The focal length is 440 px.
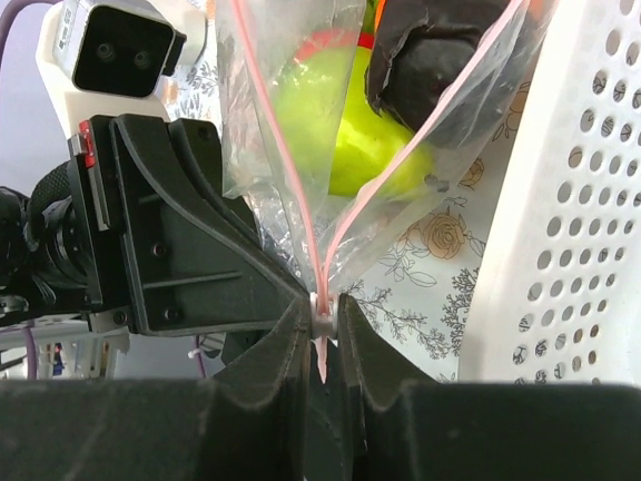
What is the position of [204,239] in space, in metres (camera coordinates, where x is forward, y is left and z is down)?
(0.188, 0.050, 0.000)

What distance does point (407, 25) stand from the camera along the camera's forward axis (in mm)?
173

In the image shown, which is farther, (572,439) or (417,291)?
(417,291)

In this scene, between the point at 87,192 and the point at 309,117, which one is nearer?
the point at 309,117

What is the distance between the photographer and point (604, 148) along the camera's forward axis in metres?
0.145

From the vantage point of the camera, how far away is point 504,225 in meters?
0.136

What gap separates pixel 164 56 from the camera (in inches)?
8.78

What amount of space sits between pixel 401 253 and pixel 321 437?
0.167m

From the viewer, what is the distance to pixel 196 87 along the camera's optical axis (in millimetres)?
528

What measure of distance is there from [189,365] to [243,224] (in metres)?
0.409

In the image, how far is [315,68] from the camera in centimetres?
16.9

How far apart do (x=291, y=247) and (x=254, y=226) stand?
0.030 meters

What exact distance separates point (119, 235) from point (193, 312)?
1.89 inches

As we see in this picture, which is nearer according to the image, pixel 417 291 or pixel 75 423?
pixel 75 423

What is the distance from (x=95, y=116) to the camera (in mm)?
190

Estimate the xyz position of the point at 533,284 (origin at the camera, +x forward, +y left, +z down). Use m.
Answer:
(0.146, -0.072, 0.015)

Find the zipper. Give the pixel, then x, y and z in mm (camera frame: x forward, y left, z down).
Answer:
(276,127), at (154, 15, -39)

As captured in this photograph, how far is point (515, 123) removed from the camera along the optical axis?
0.730 ft
